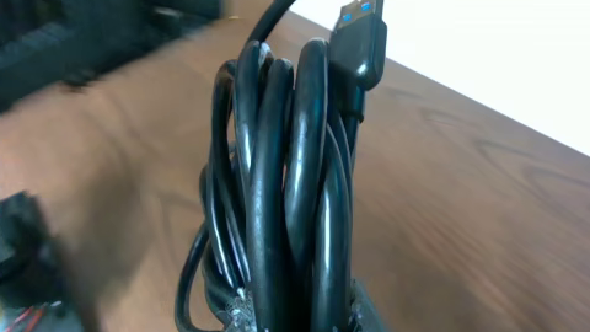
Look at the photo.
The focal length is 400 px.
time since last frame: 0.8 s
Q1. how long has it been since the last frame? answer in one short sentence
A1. it's been 0.8 s since the last frame.

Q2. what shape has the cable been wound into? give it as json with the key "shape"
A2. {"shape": "looped bundle"}

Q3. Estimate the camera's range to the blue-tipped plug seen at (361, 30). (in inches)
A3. 4.5 in

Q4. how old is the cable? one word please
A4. unknown

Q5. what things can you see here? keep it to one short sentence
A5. a bundled black cable with a usb plug, a wood-grain surface, and some blurry dark objects.

